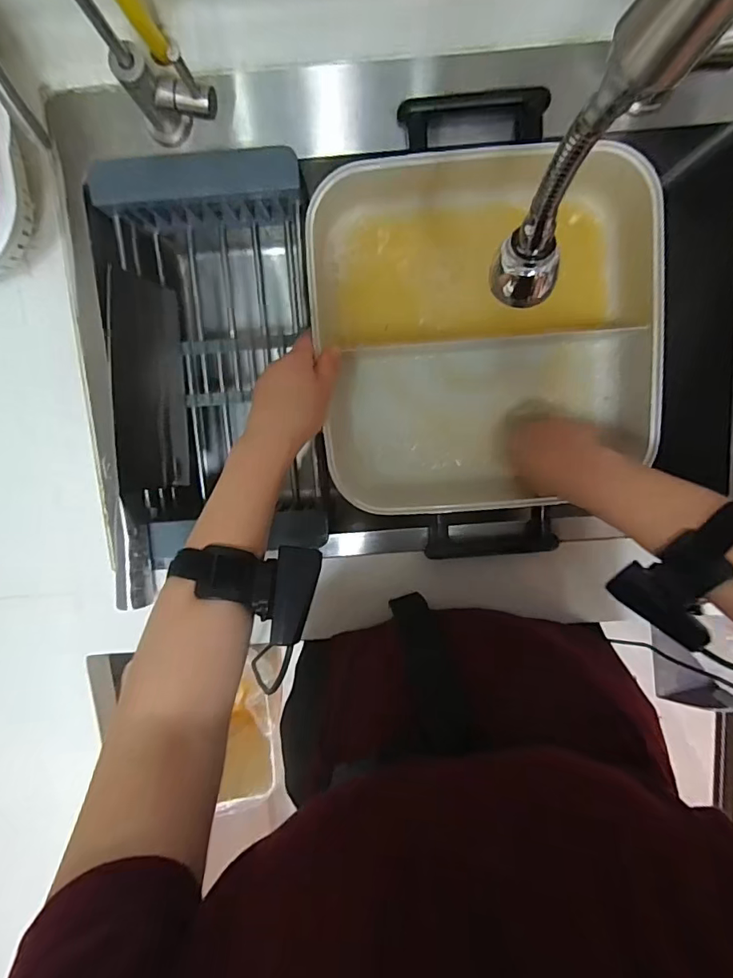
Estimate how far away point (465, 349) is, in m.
0.435
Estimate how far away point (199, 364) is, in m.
0.456
